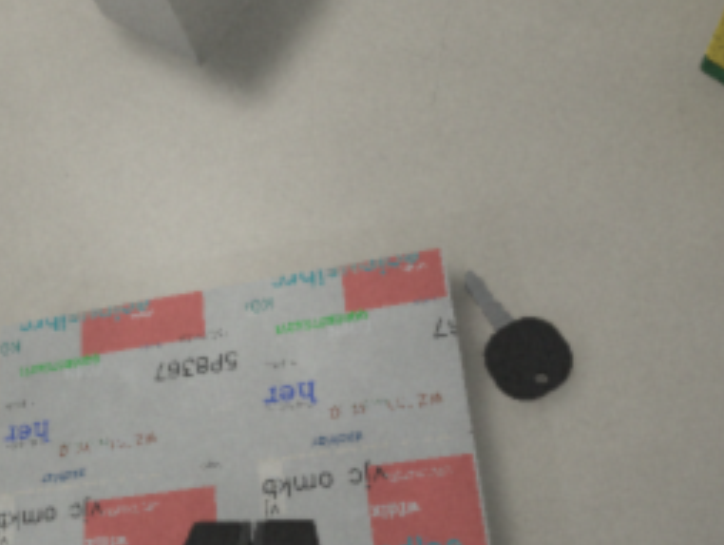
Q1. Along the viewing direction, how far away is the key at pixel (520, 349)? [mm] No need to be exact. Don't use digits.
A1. two hundred forty-seven millimetres

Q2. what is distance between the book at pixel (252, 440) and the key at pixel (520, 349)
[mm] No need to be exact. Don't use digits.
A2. ninety millimetres

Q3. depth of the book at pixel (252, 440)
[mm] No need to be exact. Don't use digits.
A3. two hundred thirty-four millimetres

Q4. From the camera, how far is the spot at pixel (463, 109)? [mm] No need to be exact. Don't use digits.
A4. two hundred eighty-eight millimetres

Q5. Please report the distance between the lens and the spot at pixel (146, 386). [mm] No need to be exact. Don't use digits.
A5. two hundred forty-six millimetres

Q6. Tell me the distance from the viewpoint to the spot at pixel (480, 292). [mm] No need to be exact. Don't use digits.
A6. two hundred fifty-seven millimetres

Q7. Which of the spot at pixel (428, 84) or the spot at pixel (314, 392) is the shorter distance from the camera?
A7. the spot at pixel (314, 392)

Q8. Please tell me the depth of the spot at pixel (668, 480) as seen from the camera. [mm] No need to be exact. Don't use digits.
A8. two hundred twenty-nine millimetres

